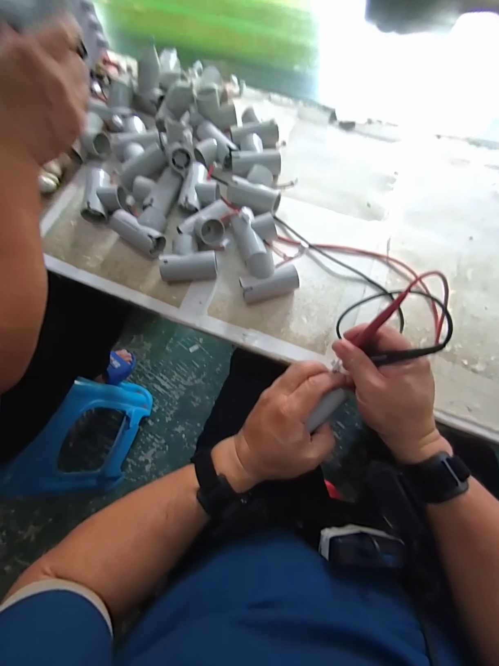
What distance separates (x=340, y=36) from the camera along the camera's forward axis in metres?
0.60

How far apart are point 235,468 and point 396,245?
14.39 inches

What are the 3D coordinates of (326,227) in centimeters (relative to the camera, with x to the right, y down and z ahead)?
(11.3, -15.4, 43.4)

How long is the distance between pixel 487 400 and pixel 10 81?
58.6 cm

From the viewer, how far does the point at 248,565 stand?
0.28 meters

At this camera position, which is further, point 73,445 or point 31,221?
point 73,445

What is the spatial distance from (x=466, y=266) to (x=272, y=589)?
0.45 meters

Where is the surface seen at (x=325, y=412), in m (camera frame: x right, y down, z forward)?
(0.087, 0.092, 0.340)

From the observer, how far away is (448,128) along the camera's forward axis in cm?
52.4

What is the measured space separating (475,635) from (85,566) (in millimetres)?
343

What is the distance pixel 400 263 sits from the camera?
0.41 meters

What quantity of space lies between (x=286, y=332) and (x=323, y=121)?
15.07 inches

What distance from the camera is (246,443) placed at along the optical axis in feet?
1.08

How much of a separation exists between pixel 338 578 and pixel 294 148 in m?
0.57

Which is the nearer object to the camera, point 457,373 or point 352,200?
point 457,373

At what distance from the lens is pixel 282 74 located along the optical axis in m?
0.57

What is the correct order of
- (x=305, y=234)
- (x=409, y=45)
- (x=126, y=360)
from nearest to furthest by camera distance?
1. (x=305, y=234)
2. (x=409, y=45)
3. (x=126, y=360)

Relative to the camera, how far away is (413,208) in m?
0.44

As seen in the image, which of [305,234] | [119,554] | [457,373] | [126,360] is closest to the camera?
[119,554]

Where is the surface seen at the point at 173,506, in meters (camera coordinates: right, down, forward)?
(-0.079, 0.181, 0.309)

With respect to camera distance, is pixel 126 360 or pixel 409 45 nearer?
pixel 409 45

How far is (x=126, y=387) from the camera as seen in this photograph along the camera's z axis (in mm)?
1012

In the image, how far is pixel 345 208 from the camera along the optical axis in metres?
0.44
